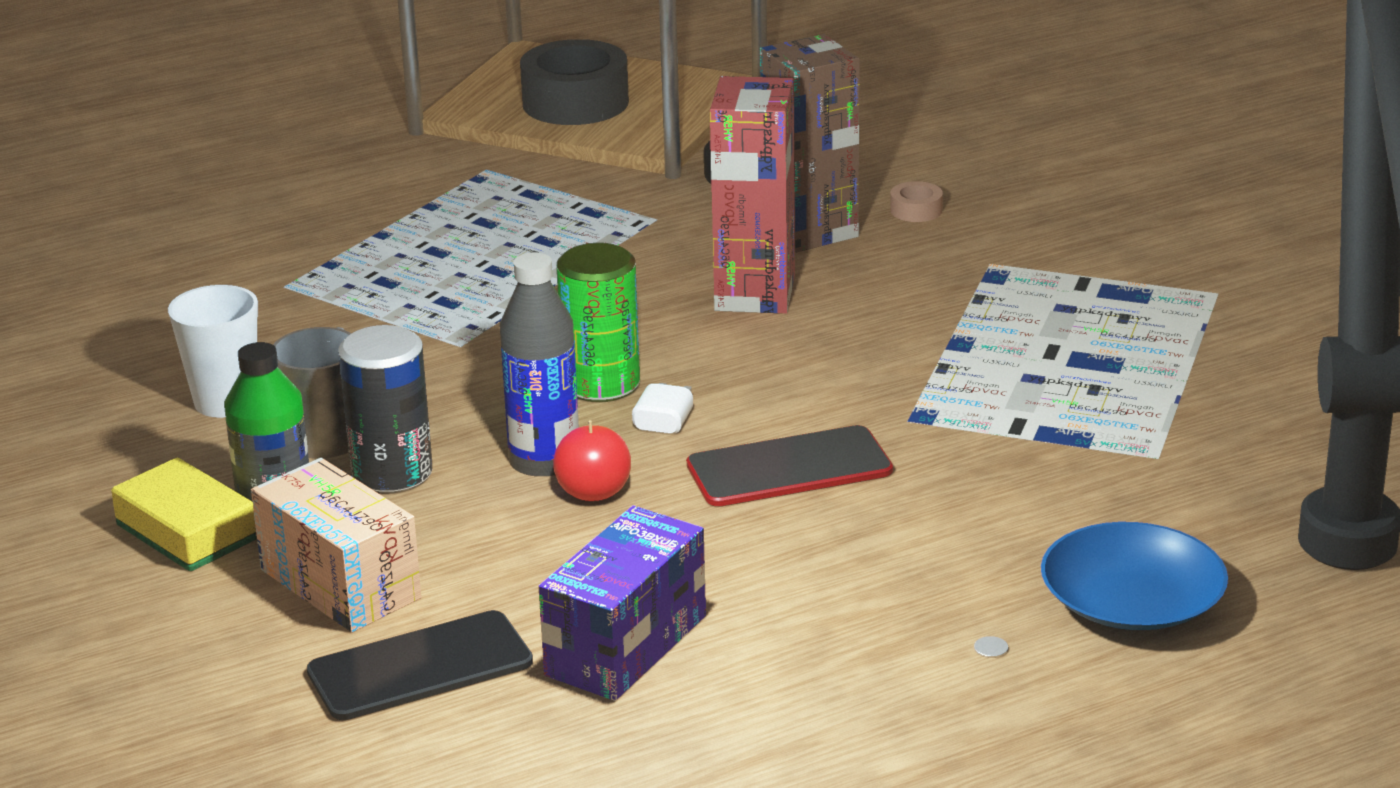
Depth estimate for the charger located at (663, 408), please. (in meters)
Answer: The charger located at (663, 408) sits about 2.23 metres away.
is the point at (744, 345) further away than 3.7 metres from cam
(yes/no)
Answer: No
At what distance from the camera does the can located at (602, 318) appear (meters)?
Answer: It's 2.25 metres away.
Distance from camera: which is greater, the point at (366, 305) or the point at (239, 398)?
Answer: The point at (366, 305) is more distant.
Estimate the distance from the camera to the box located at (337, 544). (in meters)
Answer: Looks like 1.97 metres.
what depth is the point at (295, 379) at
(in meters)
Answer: It's 2.19 metres away.
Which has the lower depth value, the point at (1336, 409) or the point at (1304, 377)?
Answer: The nearer one is the point at (1336, 409).
